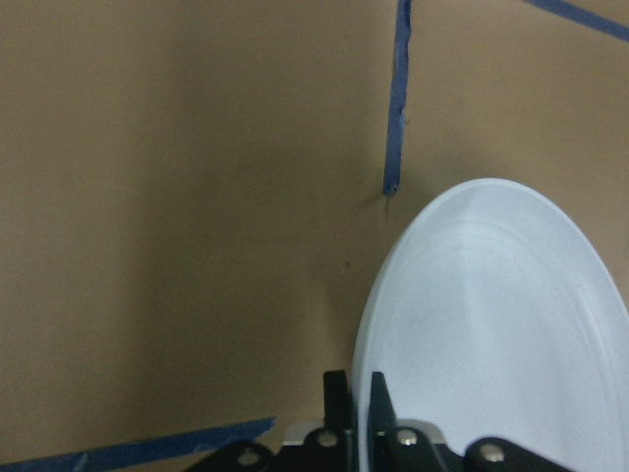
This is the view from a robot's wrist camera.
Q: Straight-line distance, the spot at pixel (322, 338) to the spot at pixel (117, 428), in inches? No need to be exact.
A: About 4 in, straight-line.
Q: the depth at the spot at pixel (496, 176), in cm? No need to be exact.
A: 27 cm from the camera.
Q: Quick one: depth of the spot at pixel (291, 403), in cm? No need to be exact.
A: About 22 cm from the camera.
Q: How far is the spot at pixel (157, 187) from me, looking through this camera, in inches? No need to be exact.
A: The spot at pixel (157, 187) sits about 7 in away.
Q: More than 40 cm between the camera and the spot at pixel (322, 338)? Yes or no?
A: no
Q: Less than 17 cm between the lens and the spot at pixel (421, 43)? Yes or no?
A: no
